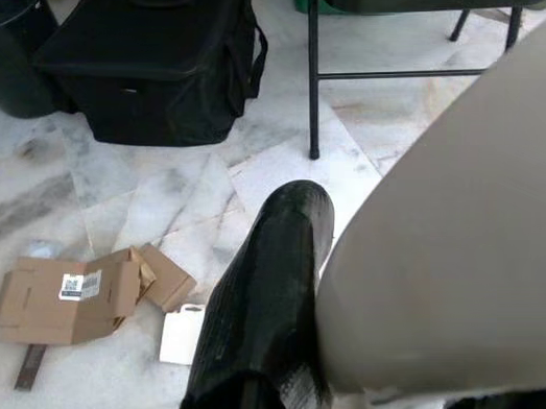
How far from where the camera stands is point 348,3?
613 mm

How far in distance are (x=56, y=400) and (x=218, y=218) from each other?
0.399 metres

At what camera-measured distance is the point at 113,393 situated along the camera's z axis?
2.317 ft

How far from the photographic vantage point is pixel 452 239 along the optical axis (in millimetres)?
65

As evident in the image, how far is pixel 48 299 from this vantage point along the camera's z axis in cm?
76.5

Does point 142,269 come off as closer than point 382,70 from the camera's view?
Yes

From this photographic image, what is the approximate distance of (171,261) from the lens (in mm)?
775

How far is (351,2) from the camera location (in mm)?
610

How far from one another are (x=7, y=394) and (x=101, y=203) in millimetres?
364

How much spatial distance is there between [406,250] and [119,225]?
0.866 meters

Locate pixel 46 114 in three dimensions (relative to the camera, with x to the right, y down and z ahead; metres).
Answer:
(-0.542, -0.218, 1.041)

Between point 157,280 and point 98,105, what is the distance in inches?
15.19

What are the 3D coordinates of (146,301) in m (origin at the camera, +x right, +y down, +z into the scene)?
(-0.225, 0.172, 0.778)

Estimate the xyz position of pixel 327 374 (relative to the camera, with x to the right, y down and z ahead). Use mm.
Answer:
(9, 29, 74)

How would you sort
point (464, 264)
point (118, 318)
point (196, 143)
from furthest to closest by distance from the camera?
point (196, 143), point (118, 318), point (464, 264)

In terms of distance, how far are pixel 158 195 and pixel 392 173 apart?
2.817 ft

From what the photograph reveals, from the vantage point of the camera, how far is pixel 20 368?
2.447 ft

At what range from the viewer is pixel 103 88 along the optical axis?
32.45 inches

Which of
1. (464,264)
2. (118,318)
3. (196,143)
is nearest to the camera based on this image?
(464,264)

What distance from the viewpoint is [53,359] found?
74.5 centimetres

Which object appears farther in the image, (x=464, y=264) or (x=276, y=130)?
(x=276, y=130)

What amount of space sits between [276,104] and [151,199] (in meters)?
0.356

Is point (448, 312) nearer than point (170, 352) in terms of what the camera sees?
Yes
